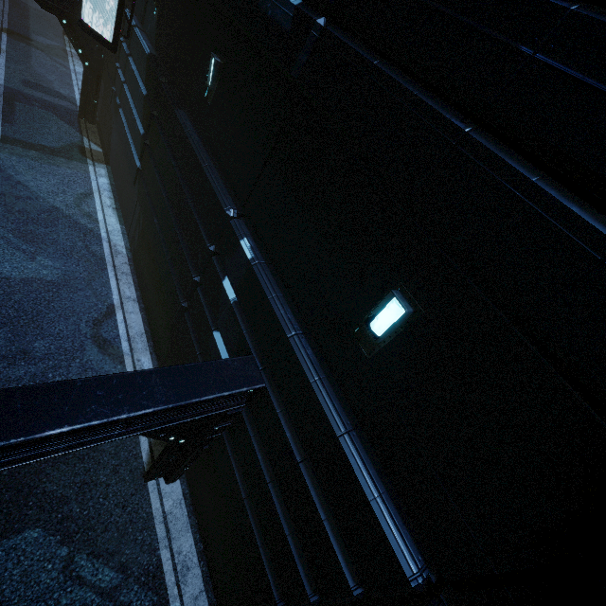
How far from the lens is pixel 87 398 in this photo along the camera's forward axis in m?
3.39

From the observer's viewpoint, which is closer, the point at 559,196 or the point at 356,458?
the point at 559,196

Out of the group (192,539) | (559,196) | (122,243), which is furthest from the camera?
(122,243)

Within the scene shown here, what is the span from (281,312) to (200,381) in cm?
152

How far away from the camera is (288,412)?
4.67 metres

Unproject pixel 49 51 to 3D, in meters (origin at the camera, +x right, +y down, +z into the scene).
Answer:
(-15.52, -15.40, 18.56)

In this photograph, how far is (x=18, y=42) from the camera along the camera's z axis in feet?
56.8

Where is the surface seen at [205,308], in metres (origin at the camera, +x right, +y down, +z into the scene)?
(-2.09, 0.11, 6.52)

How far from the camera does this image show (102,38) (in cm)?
1114

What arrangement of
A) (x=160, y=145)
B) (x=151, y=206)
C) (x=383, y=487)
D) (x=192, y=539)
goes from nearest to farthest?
(x=383, y=487) → (x=192, y=539) → (x=160, y=145) → (x=151, y=206)

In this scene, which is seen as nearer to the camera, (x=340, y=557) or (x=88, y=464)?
(x=340, y=557)

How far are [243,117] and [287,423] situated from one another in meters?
5.55

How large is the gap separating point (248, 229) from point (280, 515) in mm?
4807

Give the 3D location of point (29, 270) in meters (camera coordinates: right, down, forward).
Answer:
(-8.20, -0.98, 9.09)

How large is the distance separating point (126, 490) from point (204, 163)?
7630 millimetres

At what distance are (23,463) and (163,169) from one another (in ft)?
24.7

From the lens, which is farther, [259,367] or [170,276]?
[170,276]

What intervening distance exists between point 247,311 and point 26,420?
306 cm

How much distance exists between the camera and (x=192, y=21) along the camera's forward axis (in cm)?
750

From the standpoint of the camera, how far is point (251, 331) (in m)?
5.36

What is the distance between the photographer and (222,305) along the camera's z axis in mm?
5945

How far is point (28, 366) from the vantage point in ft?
24.6

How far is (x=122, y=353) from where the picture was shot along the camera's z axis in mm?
8969
